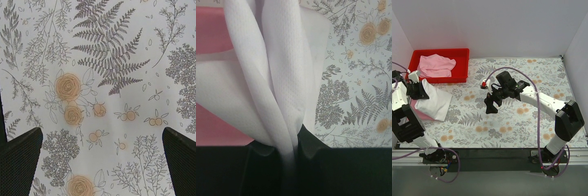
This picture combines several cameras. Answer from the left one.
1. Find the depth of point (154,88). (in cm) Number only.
27.3
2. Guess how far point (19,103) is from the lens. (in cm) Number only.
32.5
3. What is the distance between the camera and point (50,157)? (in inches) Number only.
12.2
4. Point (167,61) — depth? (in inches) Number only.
10.6
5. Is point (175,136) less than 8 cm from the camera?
nope
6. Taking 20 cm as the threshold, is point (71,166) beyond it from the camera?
yep
